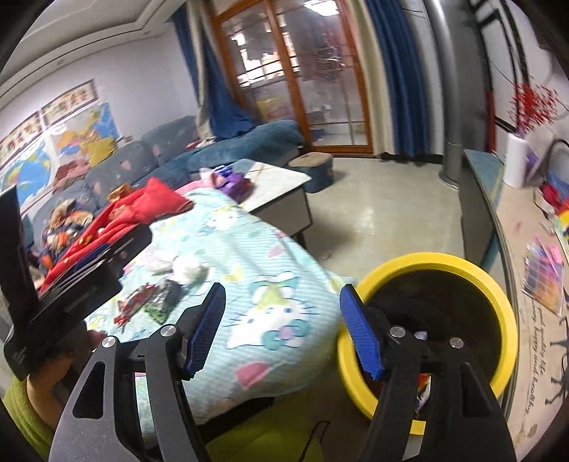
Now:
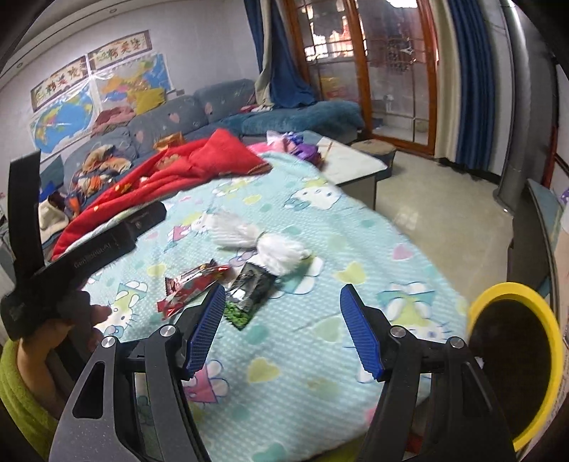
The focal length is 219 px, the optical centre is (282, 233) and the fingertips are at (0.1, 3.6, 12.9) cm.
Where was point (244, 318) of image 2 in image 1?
[163, 316]
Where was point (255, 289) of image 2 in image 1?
[168, 295]
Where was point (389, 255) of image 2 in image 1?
[265, 255]
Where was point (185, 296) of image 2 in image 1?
[130, 310]
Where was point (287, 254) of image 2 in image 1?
[187, 268]
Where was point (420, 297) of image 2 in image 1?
[286, 283]
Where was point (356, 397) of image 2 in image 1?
[223, 358]
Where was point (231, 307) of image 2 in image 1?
[154, 310]
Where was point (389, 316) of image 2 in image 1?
[255, 300]
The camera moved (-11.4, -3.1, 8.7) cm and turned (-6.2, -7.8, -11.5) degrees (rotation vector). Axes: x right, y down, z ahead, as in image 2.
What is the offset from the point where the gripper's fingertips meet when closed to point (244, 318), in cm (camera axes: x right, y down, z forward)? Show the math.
Same point in image 1: (163, 316)
Lens distortion: too large to triangulate
Depth ≈ 21.4 cm
Right of the camera ≈ -4.0 cm
Down from the camera ≈ 8.8 cm
From the fingertips = (right, down, depth) - fingertips = (-4.0, 8.8, 21.4) - (0.1, 3.6, 12.9) = (-4.1, 5.2, 8.5) cm
If I closed now, would that point be between the fingertips? no
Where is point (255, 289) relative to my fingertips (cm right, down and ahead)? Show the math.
Same point in image 1: (168, 295)
Lens distortion: too large to triangulate
Depth ≈ 22.8 cm
Right of the camera = (x - centre x) × depth / focal length = (255 - 282) × 22.8 / 219 = -2.8 cm
Down from the camera = (y - centre y) × depth / focal length = (289 - 233) × 22.8 / 219 = 5.8 cm
From the fingertips = (right, down, depth) - fingertips = (-2.8, 5.8, 22.8) - (0.1, 3.6, 12.9) = (-2.9, 2.2, 9.9) cm
If I closed now, would that point be between the fingertips? no
